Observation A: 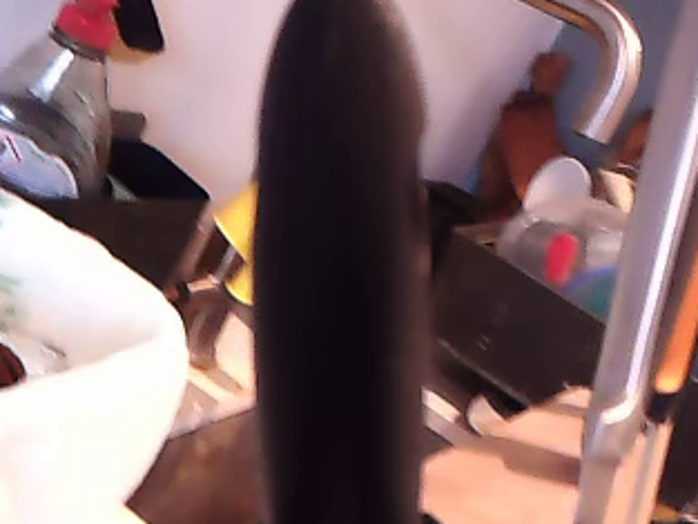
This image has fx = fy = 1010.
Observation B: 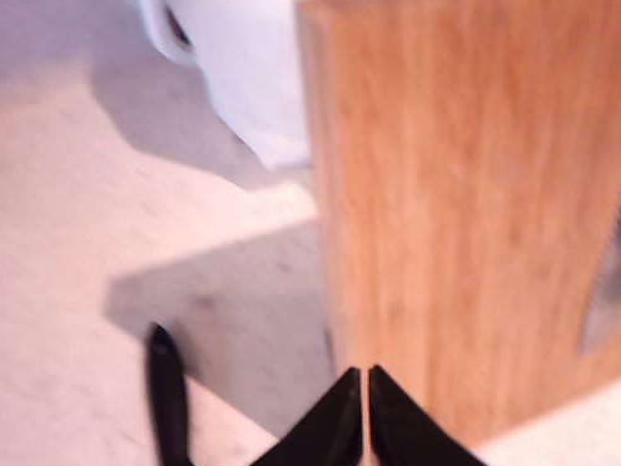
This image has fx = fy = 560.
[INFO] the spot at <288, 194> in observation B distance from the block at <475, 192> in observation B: 26 cm
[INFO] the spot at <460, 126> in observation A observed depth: 134 cm
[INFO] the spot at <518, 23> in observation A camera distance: 135 cm
